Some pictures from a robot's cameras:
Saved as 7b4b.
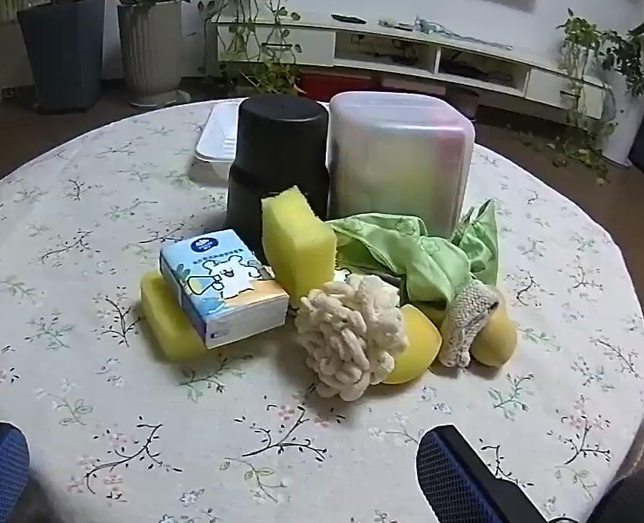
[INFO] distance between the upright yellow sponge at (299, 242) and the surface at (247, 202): 11 cm.
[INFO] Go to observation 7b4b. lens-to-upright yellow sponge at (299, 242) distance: 27 cm.
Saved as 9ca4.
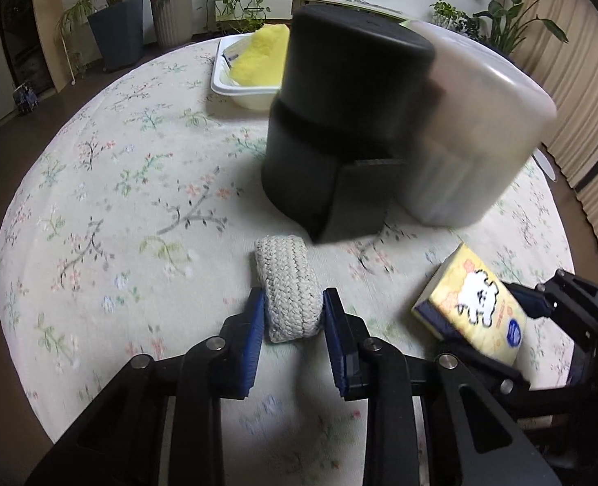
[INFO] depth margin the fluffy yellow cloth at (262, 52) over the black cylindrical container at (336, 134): 7 cm.
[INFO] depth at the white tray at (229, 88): 17 cm.
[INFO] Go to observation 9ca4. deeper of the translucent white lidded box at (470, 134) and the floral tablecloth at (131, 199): The floral tablecloth.
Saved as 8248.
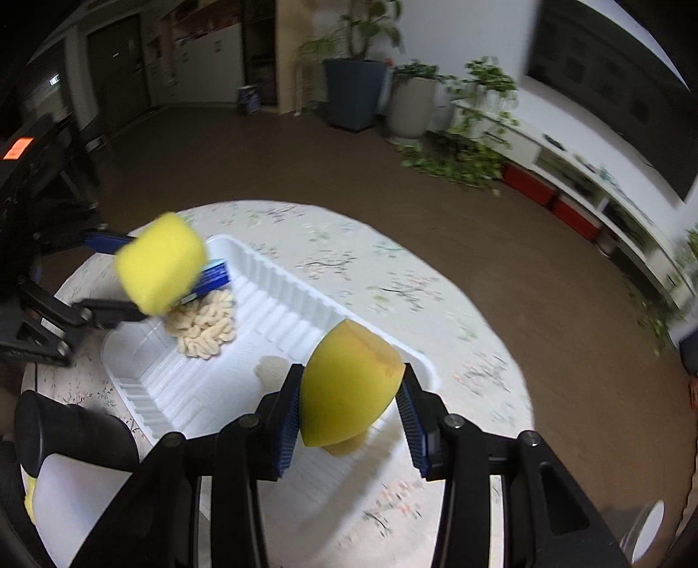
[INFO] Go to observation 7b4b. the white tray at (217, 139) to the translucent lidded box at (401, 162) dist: 25 cm.
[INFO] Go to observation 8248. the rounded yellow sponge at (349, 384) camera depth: 9 cm.
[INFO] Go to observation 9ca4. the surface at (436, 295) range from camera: 11 cm.
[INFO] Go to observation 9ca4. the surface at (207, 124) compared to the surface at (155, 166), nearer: The surface at (155, 166).
